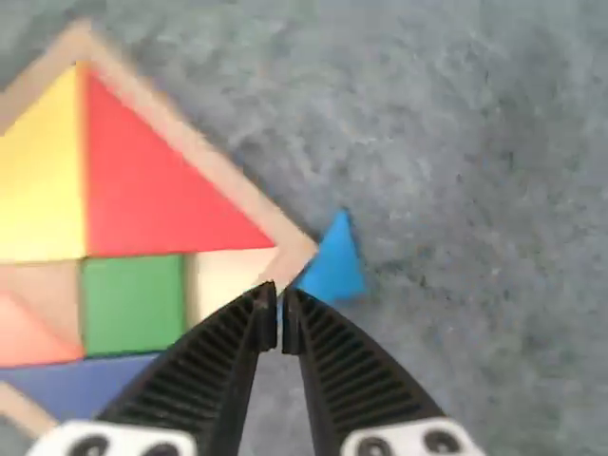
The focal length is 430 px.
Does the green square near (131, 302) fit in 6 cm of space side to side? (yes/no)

yes

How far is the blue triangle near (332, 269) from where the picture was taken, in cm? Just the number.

17.2

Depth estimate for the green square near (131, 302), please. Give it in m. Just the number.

0.158

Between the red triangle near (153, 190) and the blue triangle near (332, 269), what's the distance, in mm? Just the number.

74

